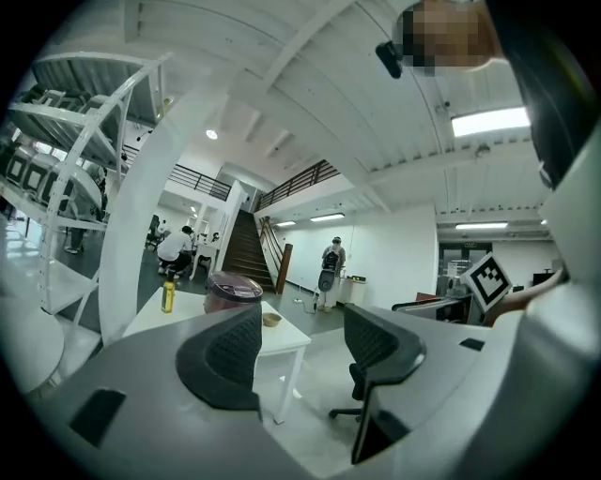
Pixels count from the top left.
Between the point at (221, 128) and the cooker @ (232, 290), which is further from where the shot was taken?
the point at (221, 128)

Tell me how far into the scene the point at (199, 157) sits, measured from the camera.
about 5.38 m

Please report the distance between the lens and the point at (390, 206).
about 2.85 m

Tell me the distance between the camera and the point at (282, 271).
about 3.40 m

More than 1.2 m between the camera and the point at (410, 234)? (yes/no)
yes

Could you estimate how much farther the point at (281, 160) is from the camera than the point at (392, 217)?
about 4.49 m

